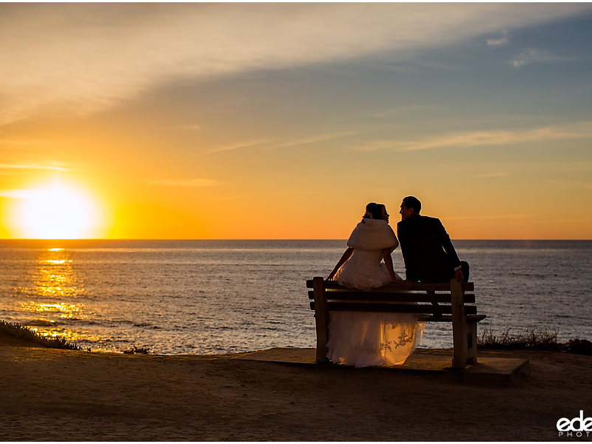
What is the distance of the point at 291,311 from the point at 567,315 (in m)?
18.3

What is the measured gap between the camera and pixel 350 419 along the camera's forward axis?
6306mm

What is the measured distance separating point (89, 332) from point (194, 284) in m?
34.7

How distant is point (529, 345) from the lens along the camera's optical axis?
466 inches

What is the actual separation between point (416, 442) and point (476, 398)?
204cm

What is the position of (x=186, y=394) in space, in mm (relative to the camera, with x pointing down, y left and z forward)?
(2130, 1350, 7261)

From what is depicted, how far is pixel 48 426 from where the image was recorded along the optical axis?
5724 millimetres

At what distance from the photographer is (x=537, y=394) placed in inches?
297

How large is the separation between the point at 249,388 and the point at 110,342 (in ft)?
66.5

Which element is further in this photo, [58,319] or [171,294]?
[171,294]

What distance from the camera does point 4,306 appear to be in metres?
42.4

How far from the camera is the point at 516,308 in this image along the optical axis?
4267cm

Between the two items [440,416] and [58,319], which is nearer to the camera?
[440,416]

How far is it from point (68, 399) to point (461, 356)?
5.06 m

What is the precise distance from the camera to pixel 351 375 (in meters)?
8.16

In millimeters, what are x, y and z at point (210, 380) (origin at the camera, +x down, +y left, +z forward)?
(2176, 1171, 8044)

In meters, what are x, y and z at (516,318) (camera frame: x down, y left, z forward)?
(6.13, -13.99, 37.37)

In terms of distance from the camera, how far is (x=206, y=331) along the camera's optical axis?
29.9 metres

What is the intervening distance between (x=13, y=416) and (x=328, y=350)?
4360mm

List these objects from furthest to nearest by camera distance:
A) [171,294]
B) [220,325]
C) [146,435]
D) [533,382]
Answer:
1. [171,294]
2. [220,325]
3. [533,382]
4. [146,435]

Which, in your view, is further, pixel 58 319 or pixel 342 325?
pixel 58 319

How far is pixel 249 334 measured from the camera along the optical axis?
93.1ft

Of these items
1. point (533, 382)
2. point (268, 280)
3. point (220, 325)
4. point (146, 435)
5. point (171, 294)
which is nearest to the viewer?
point (146, 435)
